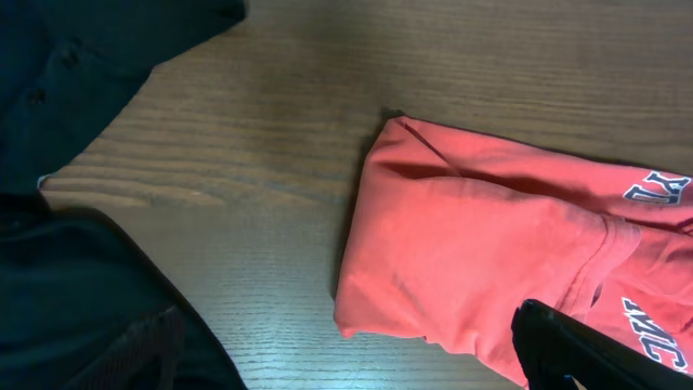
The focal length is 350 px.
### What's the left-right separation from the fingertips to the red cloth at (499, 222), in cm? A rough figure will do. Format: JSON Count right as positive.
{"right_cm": 11}

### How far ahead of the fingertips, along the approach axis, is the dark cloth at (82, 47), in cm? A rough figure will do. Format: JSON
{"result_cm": 22}

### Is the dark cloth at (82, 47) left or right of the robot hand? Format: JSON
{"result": "left"}

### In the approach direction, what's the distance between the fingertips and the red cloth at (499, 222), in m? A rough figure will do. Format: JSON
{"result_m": 0.16}

